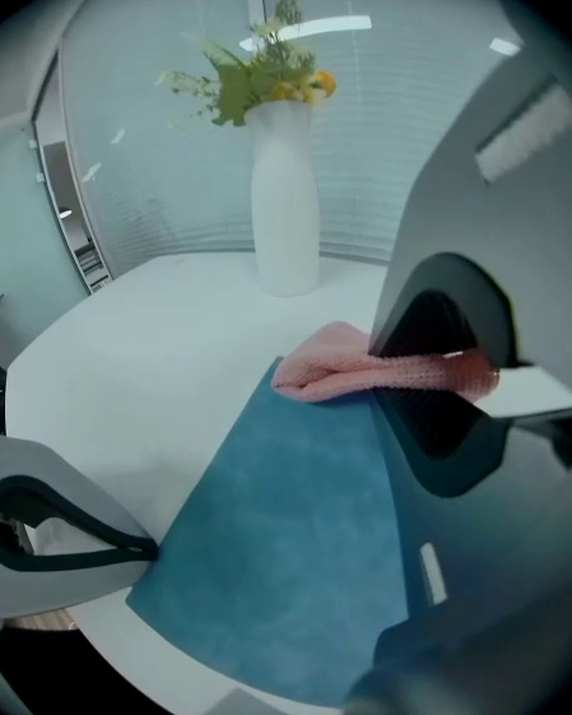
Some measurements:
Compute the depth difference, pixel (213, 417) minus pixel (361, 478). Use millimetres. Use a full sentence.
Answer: Pixel (213, 417) is more remote from the camera than pixel (361, 478) by 42 mm.
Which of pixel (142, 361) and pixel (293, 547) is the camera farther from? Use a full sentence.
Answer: When pixel (142, 361) and pixel (293, 547) are compared by camera distance, the farther is pixel (142, 361).
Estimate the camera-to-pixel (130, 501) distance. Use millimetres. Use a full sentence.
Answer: Pixel (130, 501) appears at a camera distance of 88 mm.
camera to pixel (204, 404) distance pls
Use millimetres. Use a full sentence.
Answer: Measured from the camera, pixel (204, 404) is 149 mm away.
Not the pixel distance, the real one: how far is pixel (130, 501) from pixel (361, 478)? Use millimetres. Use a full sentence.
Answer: The distance separating pixel (130, 501) and pixel (361, 478) is roughly 156 mm.
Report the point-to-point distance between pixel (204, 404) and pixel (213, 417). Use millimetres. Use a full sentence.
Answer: The distance from pixel (204, 404) to pixel (213, 417) is 16 mm.
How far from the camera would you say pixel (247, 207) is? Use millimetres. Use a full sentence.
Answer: Looking through the camera, pixel (247, 207) is about 404 mm away.
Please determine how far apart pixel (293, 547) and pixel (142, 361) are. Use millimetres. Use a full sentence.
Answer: As the crow flies, pixel (293, 547) to pixel (142, 361) is 229 mm.
